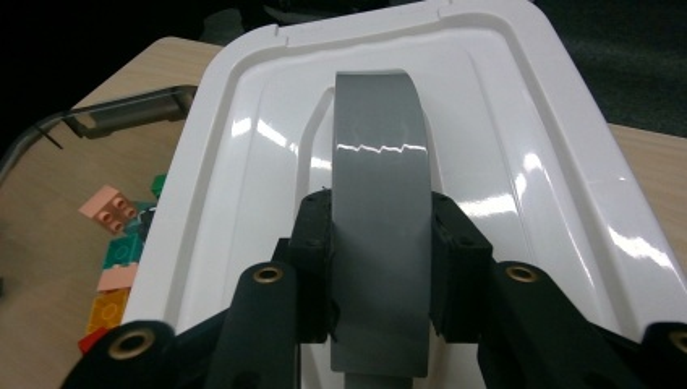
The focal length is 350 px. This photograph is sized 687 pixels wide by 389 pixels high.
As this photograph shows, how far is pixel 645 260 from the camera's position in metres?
0.094

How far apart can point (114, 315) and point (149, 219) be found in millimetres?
81

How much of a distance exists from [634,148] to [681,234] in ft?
0.309

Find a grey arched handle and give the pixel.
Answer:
(381, 185)

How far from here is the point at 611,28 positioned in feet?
4.685

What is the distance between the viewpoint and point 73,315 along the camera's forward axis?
12.57 inches

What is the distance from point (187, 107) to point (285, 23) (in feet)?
5.376

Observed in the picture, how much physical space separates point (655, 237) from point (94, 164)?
15.14 inches

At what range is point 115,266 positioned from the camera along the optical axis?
0.312m

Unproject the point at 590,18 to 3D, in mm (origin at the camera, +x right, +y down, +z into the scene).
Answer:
(1051, -745, 1483)

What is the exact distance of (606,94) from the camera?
122.7 cm

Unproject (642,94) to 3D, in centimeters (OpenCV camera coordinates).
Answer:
(103.5, -34.3, 120.8)

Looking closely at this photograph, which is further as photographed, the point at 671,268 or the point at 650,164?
the point at 650,164

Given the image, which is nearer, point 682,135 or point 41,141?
point 41,141

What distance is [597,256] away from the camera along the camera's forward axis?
0.094 meters

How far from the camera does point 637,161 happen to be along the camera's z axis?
1.085 ft

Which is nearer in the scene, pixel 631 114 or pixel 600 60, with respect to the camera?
pixel 631 114

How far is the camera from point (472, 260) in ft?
0.230
